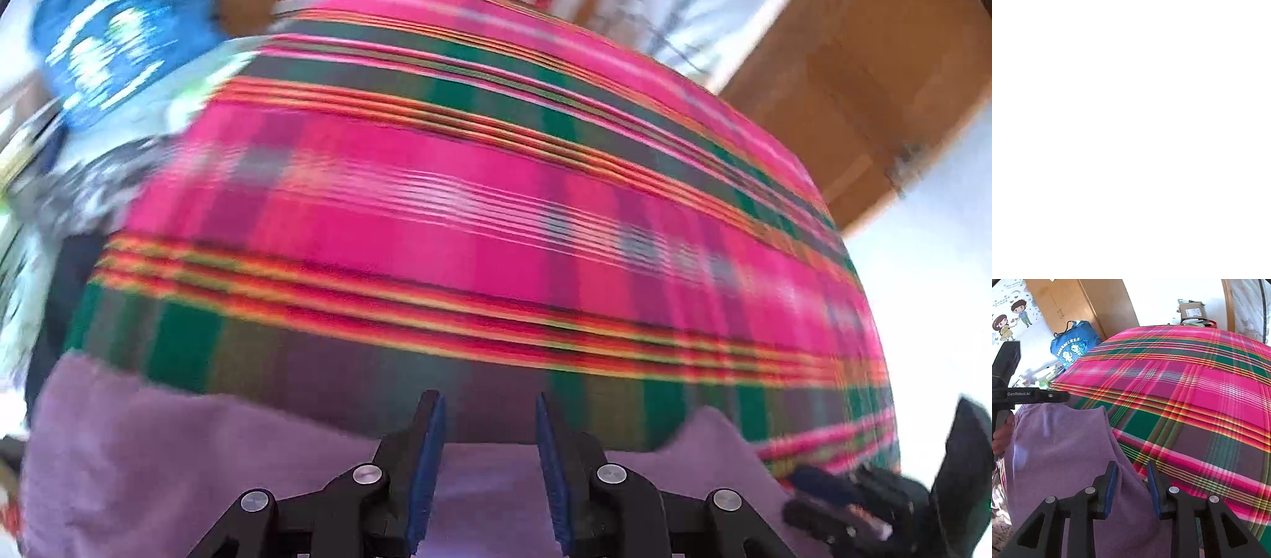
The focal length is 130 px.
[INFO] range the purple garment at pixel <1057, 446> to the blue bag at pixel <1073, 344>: 720 mm.
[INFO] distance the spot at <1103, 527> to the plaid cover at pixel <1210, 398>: 195 mm.
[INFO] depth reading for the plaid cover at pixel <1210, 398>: 158 mm.
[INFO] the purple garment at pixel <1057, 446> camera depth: 168 mm.
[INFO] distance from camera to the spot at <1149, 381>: 216 mm.
